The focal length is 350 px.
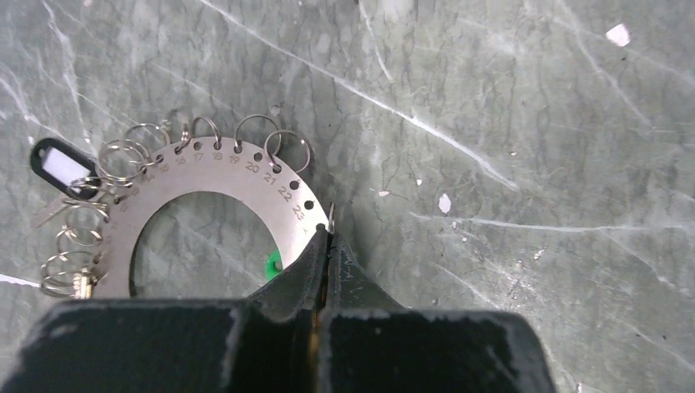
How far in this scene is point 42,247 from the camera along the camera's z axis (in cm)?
19.5

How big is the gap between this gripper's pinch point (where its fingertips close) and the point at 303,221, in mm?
24

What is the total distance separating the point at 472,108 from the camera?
0.163 meters

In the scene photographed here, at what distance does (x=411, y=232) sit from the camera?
6.50 inches

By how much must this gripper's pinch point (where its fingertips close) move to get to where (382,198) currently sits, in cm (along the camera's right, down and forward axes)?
(2.3, -1.8, 1.8)

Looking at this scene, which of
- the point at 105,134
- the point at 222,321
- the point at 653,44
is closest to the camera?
the point at 222,321

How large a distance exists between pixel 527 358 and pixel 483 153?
0.143 m

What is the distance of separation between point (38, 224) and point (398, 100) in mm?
209

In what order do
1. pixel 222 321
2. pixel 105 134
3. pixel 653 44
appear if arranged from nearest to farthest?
pixel 222 321 → pixel 653 44 → pixel 105 134

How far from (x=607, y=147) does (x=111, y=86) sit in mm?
251

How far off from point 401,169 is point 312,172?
4.3 cm

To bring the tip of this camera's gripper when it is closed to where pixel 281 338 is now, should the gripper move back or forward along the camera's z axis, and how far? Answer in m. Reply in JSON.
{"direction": "back", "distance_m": 0.106}

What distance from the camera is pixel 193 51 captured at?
0.613 feet

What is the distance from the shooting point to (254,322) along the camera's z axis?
0.122ft

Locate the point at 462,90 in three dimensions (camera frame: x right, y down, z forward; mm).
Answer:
(54, -51, 165)

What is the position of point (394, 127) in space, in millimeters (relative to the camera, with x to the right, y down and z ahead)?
(23, -34, 168)

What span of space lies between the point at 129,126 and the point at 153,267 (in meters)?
0.077

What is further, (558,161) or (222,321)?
(558,161)

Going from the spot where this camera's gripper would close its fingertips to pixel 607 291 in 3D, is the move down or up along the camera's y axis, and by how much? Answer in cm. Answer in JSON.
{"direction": "down", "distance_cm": 2.3}

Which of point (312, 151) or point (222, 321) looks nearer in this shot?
point (222, 321)

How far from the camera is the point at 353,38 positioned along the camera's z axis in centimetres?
17.4

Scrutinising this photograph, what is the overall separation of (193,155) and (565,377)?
0.660ft

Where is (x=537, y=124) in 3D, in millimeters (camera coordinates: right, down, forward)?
(86, -33, 159)

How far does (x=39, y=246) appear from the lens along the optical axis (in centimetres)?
19.5

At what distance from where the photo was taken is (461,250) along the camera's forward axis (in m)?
0.161

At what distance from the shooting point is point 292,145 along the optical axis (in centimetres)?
17.6
